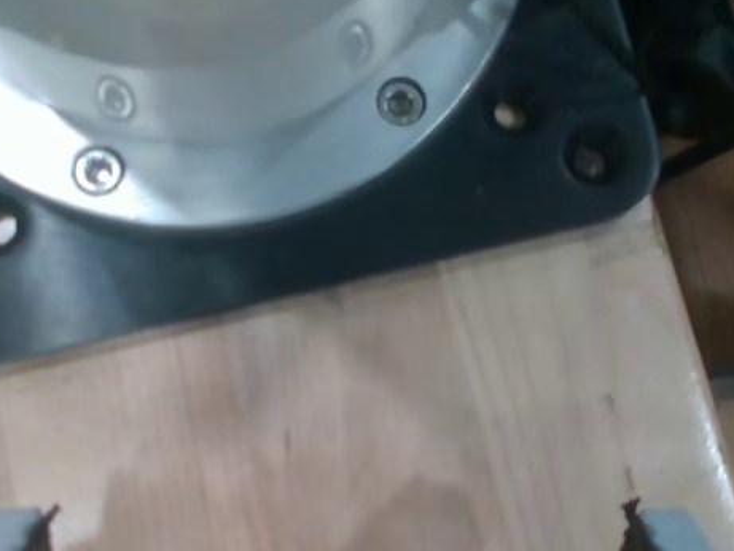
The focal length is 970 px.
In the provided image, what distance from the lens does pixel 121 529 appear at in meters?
0.17

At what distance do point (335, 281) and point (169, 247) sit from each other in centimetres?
2.9

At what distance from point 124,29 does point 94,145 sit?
0.06 meters

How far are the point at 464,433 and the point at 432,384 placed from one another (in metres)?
0.01

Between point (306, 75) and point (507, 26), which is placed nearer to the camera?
point (306, 75)

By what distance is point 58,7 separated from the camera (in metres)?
0.10

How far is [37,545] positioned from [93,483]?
0.06 m

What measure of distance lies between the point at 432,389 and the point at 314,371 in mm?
22

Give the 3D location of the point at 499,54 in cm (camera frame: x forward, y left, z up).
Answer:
(16.9, -2.3, 3.8)

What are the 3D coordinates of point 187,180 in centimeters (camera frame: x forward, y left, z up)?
(15.5, 2.9, 1.5)

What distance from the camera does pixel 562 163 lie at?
182 mm

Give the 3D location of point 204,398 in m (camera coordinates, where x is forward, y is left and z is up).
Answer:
(0.179, 0.030, -0.023)

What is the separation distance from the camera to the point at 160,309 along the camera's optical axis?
0.18m

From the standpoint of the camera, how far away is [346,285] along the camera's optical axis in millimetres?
182

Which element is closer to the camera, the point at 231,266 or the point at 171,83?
the point at 171,83

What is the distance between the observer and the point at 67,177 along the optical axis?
0.17 m

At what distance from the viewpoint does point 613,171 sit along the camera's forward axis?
182 millimetres

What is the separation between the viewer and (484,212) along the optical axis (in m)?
0.18

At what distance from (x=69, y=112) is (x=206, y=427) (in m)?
0.07

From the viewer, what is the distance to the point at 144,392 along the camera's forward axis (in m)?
0.18

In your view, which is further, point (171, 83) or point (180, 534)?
point (180, 534)
